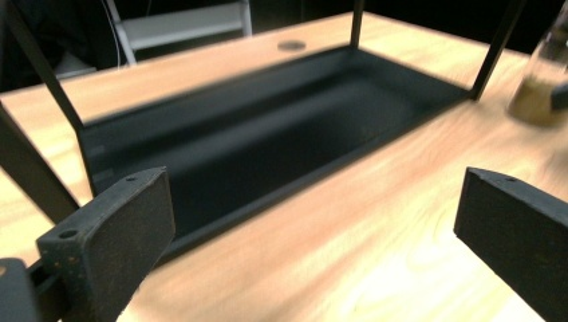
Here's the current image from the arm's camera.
What is the depth value of pixel (x=312, y=279)?
0.18 meters
Pick the farther one: pixel (x=290, y=70) or pixel (x=413, y=209).
pixel (x=290, y=70)
Is pixel (x=280, y=228) set back farther from the camera than pixel (x=394, y=55)? (Y/N)
N
Is pixel (x=177, y=138) in front of pixel (x=492, y=294), as seen from the camera? (Y/N)
N
